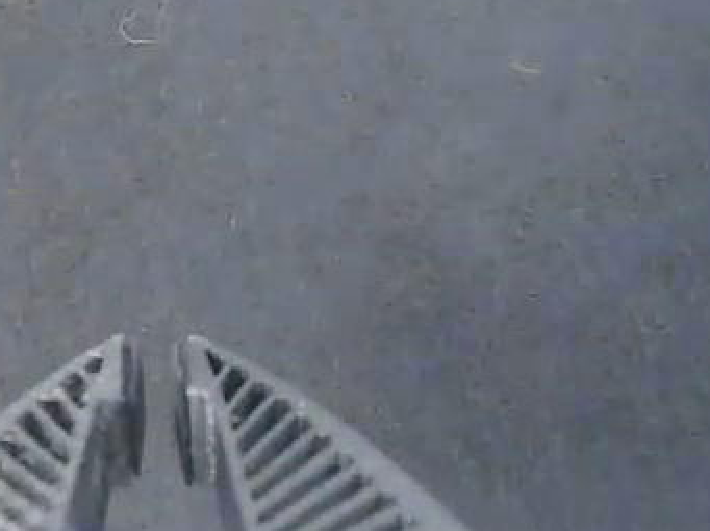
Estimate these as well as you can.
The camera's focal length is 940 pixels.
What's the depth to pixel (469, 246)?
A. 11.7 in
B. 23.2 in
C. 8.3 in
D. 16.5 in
C
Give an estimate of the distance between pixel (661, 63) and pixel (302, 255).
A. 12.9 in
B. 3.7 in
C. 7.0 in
B
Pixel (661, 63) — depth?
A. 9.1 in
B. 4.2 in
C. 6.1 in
A
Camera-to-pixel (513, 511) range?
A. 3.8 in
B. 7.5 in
B
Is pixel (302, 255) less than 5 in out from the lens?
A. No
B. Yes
A
